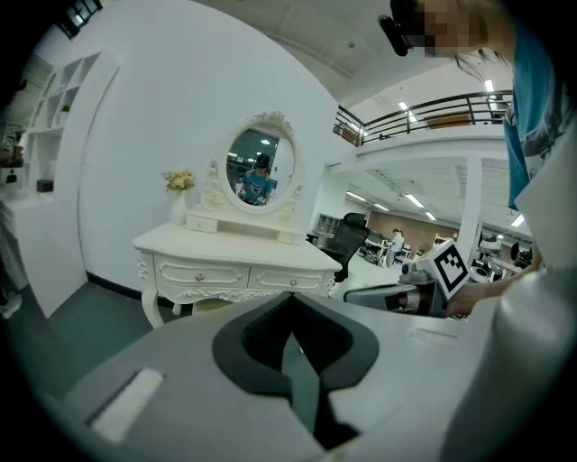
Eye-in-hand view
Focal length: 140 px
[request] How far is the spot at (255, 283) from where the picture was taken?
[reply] 58.0 centimeters
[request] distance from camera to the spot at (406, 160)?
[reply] 179.0 centimeters
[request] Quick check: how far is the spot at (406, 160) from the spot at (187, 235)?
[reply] 304.8 centimeters
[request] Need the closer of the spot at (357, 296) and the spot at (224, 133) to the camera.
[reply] the spot at (357, 296)
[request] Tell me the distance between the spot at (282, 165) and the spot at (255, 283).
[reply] 76.5 centimeters
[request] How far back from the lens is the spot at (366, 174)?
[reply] 330.1 centimeters
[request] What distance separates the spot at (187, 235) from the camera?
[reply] 55.5 centimeters
